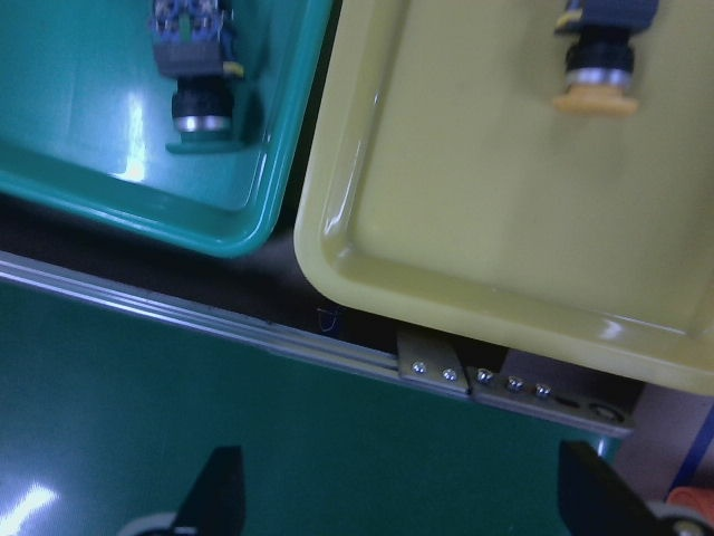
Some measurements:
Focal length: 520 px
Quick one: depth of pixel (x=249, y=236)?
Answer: Approx. 10.7 in
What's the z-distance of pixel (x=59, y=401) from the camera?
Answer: Approx. 10.0 in
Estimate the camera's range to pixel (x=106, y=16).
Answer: Approx. 10.6 in
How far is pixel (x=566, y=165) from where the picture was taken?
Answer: Approx. 10.8 in
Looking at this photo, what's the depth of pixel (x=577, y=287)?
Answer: Approx. 11.5 in
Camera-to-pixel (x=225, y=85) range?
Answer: Approx. 10.3 in
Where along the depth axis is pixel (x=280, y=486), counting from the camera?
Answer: Approx. 10.2 in
